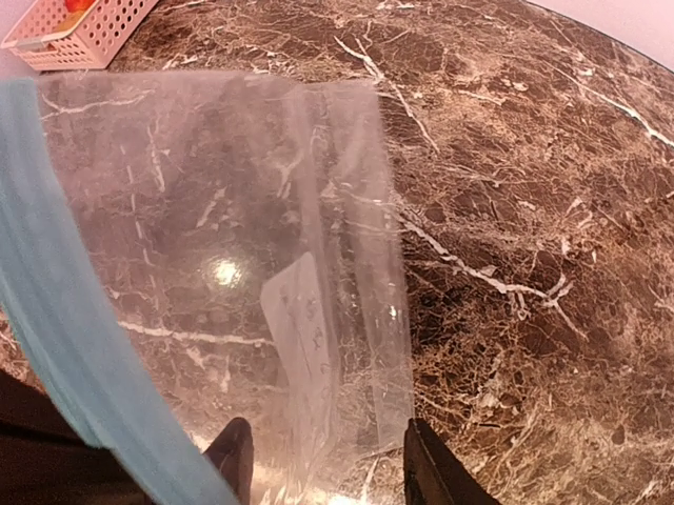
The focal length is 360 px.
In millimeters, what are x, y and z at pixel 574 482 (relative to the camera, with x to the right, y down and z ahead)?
(195, 181, 198)

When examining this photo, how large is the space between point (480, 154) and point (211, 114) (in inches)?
9.69

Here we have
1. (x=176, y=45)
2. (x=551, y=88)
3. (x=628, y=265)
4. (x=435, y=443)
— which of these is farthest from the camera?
(x=176, y=45)

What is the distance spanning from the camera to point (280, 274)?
26.5cm

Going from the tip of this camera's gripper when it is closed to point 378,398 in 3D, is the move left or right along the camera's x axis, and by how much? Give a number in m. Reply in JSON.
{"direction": "right", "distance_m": 0.035}

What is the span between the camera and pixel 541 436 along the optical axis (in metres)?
0.21

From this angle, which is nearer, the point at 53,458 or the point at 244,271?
the point at 53,458

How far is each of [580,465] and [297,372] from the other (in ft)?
0.79

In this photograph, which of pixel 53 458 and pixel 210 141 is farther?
pixel 210 141

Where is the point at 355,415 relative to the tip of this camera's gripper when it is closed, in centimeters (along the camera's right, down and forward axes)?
(1.9, 6.1, 14.0)

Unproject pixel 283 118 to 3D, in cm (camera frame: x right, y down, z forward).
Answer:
(-3.8, -11.9, 30.3)

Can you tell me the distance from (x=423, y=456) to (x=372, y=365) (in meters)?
0.17

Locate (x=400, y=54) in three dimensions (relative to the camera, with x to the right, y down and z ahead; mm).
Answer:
(73, -197, 315)

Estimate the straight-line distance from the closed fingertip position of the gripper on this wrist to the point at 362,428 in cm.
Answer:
15.6

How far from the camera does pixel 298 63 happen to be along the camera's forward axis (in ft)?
1.06

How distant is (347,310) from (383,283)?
1.30 inches

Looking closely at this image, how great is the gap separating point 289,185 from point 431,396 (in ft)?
0.63

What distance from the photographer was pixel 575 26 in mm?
317

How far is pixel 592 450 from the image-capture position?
203 mm

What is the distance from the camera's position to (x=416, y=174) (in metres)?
0.28

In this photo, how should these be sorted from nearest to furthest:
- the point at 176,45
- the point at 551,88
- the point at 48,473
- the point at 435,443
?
the point at 48,473 < the point at 435,443 < the point at 551,88 < the point at 176,45

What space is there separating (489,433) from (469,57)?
0.34m

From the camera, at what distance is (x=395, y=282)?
256 millimetres

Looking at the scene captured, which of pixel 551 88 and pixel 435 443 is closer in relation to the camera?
pixel 435 443

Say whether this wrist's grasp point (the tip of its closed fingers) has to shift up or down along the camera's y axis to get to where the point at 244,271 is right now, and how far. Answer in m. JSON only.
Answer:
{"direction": "up", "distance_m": 0.038}

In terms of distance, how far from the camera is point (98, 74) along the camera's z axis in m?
0.36

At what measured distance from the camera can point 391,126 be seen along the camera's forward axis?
0.959 ft
